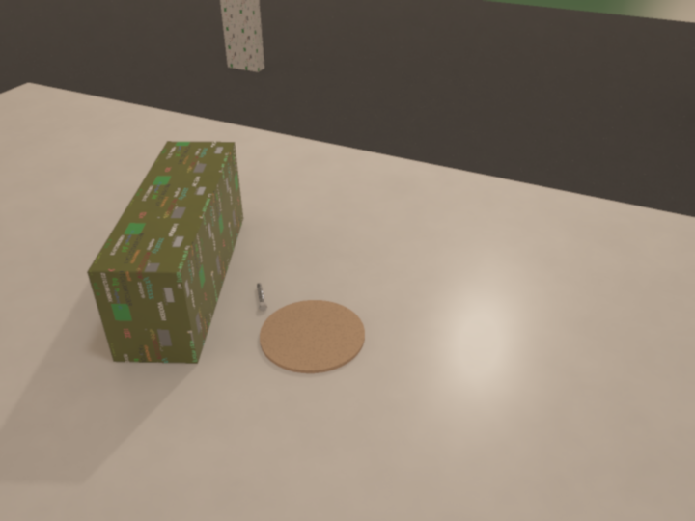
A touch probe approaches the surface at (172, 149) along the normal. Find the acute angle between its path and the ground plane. About 90°
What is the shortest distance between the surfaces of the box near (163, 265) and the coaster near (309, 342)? About 2.0 inches
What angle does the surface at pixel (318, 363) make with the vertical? About 90°
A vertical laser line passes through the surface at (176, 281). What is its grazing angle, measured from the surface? About 0°
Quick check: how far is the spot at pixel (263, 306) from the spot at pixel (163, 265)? About 5.2 inches
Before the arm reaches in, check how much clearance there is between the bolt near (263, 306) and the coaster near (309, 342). About 0.4 inches
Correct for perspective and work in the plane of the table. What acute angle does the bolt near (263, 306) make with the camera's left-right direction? About 78°
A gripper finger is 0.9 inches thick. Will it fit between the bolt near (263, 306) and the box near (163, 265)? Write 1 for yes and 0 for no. 1
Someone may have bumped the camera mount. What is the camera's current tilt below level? About 35°
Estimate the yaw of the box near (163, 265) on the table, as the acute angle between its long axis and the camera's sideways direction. About 88°
